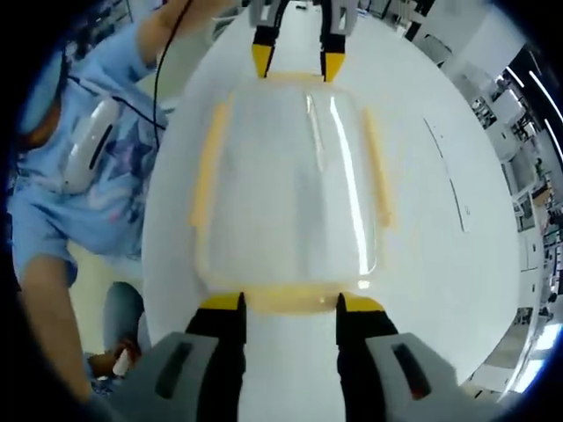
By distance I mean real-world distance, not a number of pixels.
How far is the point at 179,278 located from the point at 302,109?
322 mm

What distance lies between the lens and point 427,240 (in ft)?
0.809

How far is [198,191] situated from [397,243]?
0.290m

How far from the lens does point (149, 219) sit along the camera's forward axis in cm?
20.7

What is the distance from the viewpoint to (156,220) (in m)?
0.208

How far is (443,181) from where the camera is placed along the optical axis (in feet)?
0.948

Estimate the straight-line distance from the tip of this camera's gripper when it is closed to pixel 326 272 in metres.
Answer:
0.097

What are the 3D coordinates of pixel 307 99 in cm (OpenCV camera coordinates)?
(2.8, -20.9, 29.5)

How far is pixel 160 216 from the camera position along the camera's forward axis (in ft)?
0.689

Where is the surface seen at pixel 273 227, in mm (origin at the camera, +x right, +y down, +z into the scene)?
(-23, 17, 225)

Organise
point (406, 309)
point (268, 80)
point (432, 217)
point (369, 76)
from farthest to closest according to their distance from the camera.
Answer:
point (369, 76)
point (268, 80)
point (432, 217)
point (406, 309)

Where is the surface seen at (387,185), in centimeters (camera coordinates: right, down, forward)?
(15.0, -4.5, 26.3)

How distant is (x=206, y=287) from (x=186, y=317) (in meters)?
0.055

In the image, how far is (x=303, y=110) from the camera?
0.285 metres

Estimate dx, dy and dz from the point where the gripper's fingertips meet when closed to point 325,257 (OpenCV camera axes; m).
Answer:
(0.029, -0.001, 0.094)

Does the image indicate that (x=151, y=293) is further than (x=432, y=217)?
No

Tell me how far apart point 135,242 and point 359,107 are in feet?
1.903

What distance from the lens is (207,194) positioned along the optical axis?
226 millimetres

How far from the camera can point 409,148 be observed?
296 millimetres

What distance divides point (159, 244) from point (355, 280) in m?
0.265

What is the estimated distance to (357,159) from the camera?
26.8 cm

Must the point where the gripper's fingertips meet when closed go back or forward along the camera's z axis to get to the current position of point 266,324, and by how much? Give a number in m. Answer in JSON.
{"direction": "forward", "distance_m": 0.064}

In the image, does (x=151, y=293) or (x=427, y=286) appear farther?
(x=427, y=286)

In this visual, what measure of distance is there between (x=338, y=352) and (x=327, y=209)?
7.75 inches

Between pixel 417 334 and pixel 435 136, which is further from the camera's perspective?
pixel 435 136

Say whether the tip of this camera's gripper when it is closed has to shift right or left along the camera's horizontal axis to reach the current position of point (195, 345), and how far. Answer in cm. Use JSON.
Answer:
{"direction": "left", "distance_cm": 4.8}

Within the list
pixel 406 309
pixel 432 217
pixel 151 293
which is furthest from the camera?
pixel 432 217
